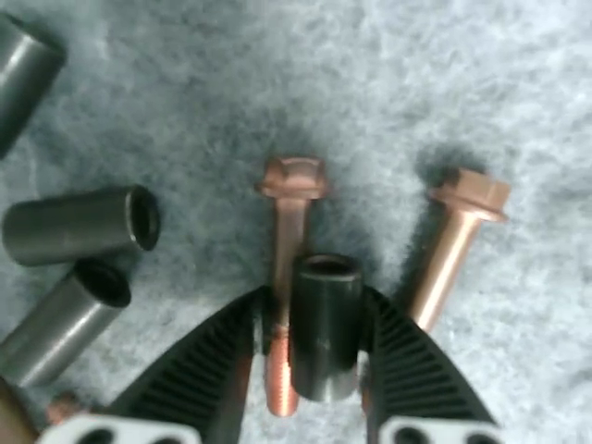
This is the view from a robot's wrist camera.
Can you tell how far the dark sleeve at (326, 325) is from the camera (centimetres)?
roughly 9.7 centimetres
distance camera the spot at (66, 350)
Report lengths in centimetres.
roughly 10.8 centimetres
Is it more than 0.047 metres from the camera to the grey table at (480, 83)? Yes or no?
yes
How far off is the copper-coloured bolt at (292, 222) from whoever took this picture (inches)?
roughly 4.1 inches
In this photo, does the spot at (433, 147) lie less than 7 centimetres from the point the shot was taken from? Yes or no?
no
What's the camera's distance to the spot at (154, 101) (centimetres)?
roughly 10.8 centimetres
